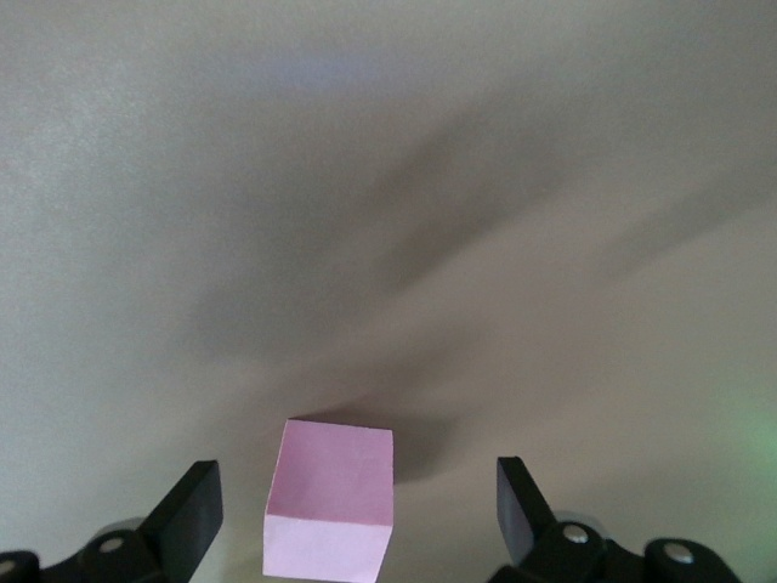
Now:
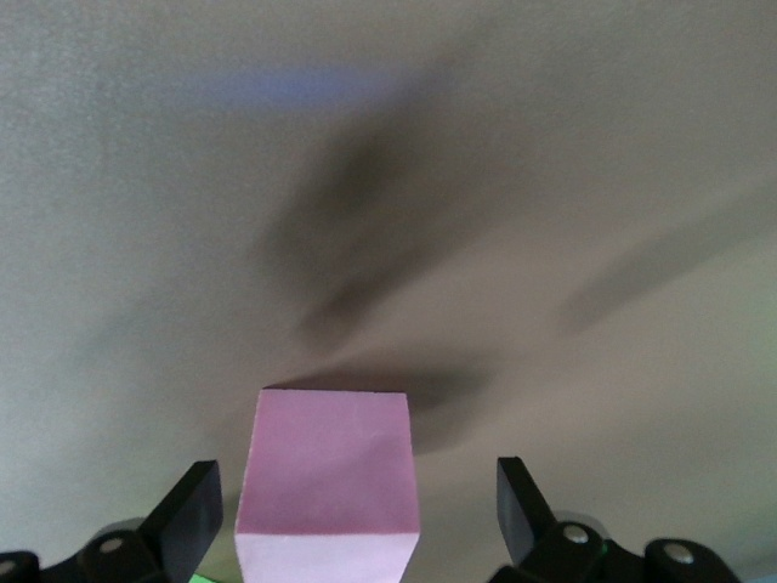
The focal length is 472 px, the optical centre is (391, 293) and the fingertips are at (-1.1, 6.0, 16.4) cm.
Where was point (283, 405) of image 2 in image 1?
[302, 432]
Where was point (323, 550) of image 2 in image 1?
[323, 536]
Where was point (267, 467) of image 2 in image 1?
[289, 472]
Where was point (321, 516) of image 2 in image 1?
[323, 508]
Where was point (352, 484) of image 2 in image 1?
[348, 488]
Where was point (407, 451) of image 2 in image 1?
[389, 470]
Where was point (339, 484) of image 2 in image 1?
[338, 488]
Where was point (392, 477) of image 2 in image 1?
[377, 487]
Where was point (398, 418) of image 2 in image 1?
[385, 447]
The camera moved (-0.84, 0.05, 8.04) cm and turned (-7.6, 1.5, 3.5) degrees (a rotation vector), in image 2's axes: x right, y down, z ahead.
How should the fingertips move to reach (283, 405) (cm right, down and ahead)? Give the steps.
In image 1: (302, 432)
Lens distortion: small
Corrected for the turn = (302, 432) rotated by (7.6, -1.5, -3.5) degrees = (299, 372)
Shift in y = 372 − 405 = -33 px
Pixels from centre = 372 − 293 = 79 px
Depth = (focal length × move down − pixels from centre × move ahead) ÷ shift = (472 × 0.05 − 79 × 8.04) ÷ (-33) = (23.6 − 635.16) ÷ (-33) = -611.56 ÷ (-33) = 18.5 cm
Right of the camera = (x − centre x) × depth ÷ focal length = (283 − 391) × 18.5 ÷ 472 = -4.2 cm
Down from the camera = (y − centre y) × depth ÷ focal length = (405 − 293) × 18.5 ÷ 472 = 4.4 cm
Offset = (right, down, depth) − fingertips = (-4.2, 4.4, 18.5) − (-1.1, 6.0, 16.4) = (-3.1, -1.6, 2.1) cm
Between the fingers? no
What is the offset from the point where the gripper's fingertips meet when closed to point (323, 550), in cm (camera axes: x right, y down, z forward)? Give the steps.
In image 1: (323, 536)
Lens distortion: small
Corrected for the turn = (323, 536) rotated by (7.6, -1.5, -3.5) degrees = (327, 466)
Shift in y = 466 − 550 = -84 px
Pixels from centre = 466 − 293 = 173 px
Depth = (focal length × move down − pixels from centre × move ahead) ÷ shift = (472 × 0.05 − 173 × 8.04) ÷ (-84) = (23.6 − 1390.92) ÷ (-84) = -1367.32 ÷ (-84) = 16.3 cm
Right of the camera = (x − centre x) × depth ÷ focal length = (323 − 391) × 16.3 ÷ 472 = -2.3 cm
Down from the camera = (y − centre y) × depth ÷ focal length = (550 − 293) × 16.3 ÷ 472 = 8.9 cm
Offset = (right, down, depth) − fingertips = (-2.3, 8.9, 16.3) − (-1.1, 6.0, 16.4) = (-1.2, 2.9, -0.1) cm
Between the fingers? no
